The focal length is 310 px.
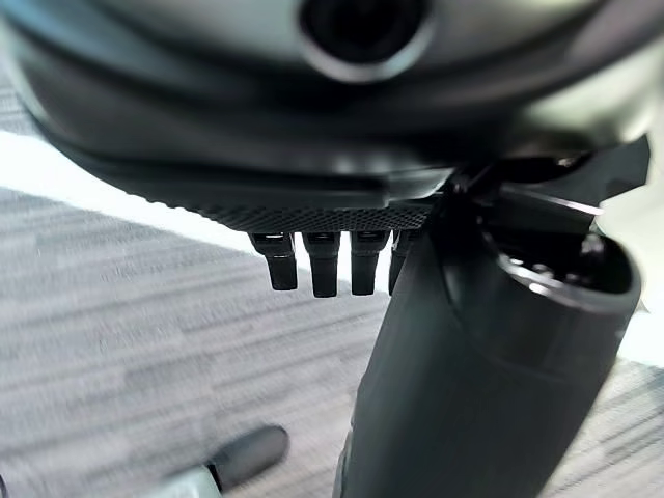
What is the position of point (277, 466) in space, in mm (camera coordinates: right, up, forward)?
(-121, -355, 545)

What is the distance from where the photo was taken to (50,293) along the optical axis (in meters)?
0.540

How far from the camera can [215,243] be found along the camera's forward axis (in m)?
0.625

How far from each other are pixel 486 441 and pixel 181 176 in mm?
83

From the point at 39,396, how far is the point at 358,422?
655 mm

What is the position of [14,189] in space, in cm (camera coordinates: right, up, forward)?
(-61.6, 13.3, 57.2)

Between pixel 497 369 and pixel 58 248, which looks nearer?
pixel 497 369

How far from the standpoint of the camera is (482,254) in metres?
0.057

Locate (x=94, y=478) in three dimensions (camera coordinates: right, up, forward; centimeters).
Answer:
(-39.7, -34.2, 48.8)

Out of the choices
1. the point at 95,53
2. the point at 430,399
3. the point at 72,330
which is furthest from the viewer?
the point at 72,330

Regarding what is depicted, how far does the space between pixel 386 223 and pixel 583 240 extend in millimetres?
45

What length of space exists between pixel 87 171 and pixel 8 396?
26.66 inches

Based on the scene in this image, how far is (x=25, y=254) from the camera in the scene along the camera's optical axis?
1.800ft

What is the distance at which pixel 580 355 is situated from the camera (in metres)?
0.056

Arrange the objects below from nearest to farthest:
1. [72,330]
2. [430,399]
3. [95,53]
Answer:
1. [95,53]
2. [430,399]
3. [72,330]

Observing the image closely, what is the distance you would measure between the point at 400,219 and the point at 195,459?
61.3 centimetres

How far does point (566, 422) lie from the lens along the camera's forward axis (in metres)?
0.064

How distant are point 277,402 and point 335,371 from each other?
0.118m

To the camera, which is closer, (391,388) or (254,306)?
(391,388)

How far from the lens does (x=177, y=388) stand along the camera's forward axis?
0.542 meters

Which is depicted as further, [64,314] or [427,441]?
[64,314]

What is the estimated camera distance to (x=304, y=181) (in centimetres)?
6.2

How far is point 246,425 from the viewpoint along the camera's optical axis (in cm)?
54.7
